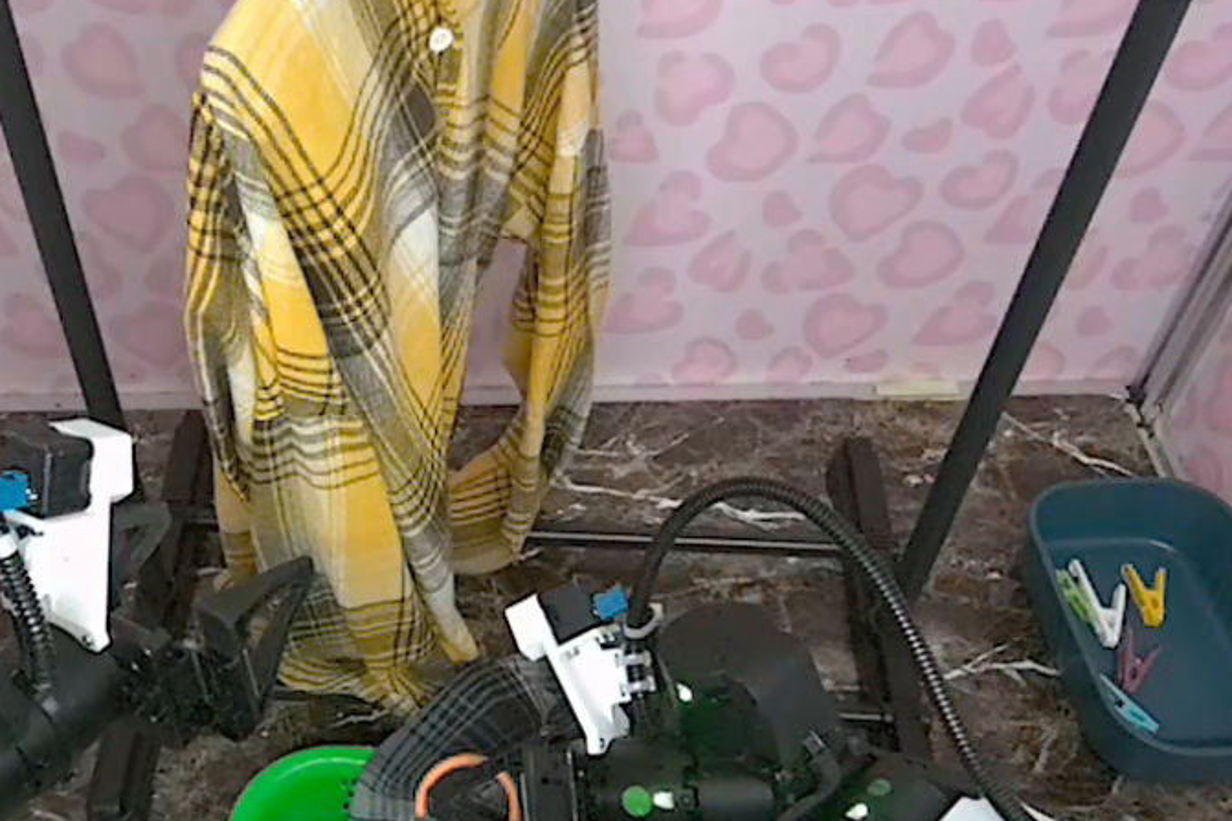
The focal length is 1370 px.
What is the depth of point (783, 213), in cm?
113.5
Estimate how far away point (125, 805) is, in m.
0.954
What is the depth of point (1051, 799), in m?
0.984
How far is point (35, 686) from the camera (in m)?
0.553
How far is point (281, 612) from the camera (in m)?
0.631
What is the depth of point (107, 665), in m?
0.589
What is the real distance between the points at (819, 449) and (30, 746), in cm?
82.7
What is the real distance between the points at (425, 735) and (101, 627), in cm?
35.3
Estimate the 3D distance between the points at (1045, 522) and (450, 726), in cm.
51.6
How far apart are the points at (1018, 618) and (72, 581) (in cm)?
79.7
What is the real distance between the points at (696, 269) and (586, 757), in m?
0.597
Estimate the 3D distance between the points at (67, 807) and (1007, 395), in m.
0.690
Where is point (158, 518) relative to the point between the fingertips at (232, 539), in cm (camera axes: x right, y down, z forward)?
-4.0, -1.0, 2.1
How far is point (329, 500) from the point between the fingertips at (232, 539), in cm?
7.1
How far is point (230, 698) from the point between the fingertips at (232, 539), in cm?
10.3
